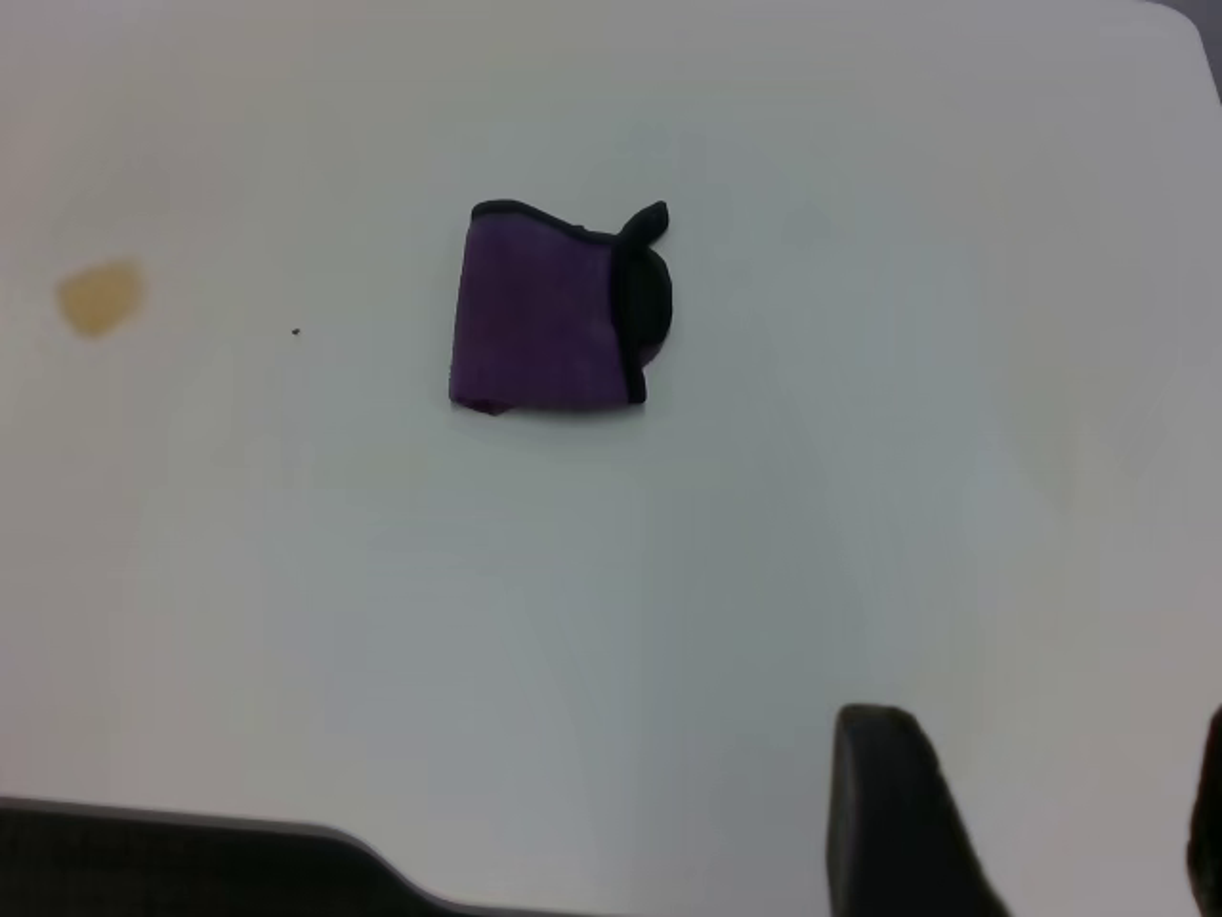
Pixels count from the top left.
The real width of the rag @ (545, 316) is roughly 0.11 metres.
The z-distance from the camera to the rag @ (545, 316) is 0.58 metres.
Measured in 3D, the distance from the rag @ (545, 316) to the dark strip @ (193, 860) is 0.29 metres.
